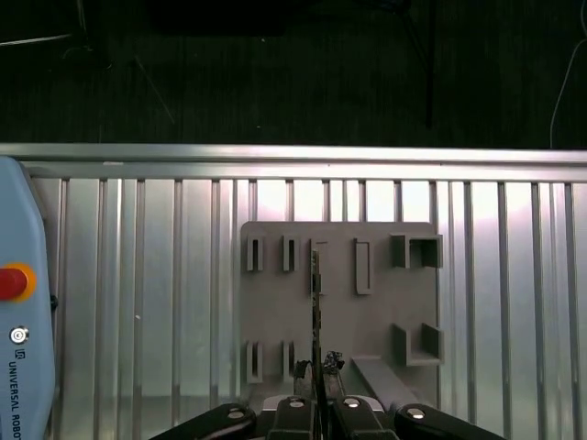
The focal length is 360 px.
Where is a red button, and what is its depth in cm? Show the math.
Pixel: (13, 279)
Opposite edges: (13, 269), (13, 299)
Apparent span = 299 − 269 = 30 px
True span ≈ 2.7 cm
Distance from the camera = focal length × true span / apparent span = 360 × 2.7 / 30 = 32.4 cm
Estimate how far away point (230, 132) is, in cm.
119.8
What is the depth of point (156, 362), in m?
0.376
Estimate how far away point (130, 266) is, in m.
0.378
